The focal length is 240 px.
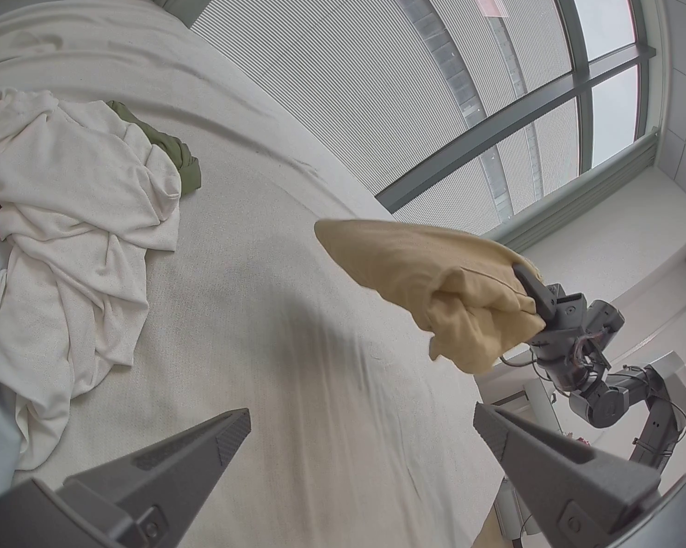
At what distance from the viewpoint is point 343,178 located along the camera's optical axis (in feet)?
3.075

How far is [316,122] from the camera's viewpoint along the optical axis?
1028 mm

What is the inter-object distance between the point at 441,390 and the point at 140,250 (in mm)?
671

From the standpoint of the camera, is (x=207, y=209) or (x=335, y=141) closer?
(x=207, y=209)

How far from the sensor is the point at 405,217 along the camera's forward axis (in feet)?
4.895

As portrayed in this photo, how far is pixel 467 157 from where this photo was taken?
3.862ft

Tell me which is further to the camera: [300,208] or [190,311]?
[300,208]

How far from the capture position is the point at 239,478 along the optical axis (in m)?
0.148

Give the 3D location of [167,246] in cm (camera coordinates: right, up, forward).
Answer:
(-17.2, 2.9, 20.5)

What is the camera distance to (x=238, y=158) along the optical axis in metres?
0.395

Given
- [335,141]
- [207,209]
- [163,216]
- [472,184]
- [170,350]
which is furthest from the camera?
[472,184]

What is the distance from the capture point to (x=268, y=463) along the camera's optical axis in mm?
175

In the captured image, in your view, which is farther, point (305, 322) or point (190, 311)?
point (305, 322)

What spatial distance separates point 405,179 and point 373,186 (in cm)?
20.2

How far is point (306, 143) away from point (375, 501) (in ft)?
3.064

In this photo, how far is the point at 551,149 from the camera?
3.762 feet

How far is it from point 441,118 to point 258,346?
141.2 cm

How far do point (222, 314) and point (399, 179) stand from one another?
4.565ft

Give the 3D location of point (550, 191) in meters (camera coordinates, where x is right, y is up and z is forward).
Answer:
(1.563, 0.666, 1.401)

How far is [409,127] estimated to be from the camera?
3.719ft

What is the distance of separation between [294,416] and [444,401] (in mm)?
478

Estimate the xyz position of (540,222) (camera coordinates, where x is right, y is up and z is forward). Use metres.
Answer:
(1.534, 0.432, 1.507)

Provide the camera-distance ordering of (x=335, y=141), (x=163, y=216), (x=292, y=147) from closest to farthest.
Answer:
(x=163, y=216) → (x=292, y=147) → (x=335, y=141)
